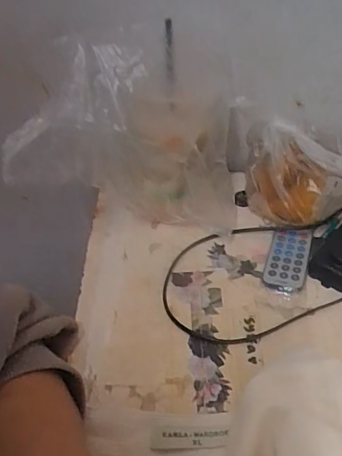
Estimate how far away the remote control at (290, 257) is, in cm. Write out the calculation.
Edge pixels: (287, 230), (287, 292)
Real size across the view ≈ 6.3 cm
Size in pixels = 292 − 230 = 62 px
Focal length ≈ 450 px
Distance = focal length × real size / size in pixels = 450 × 6.3 / 62 = 45.7 cm
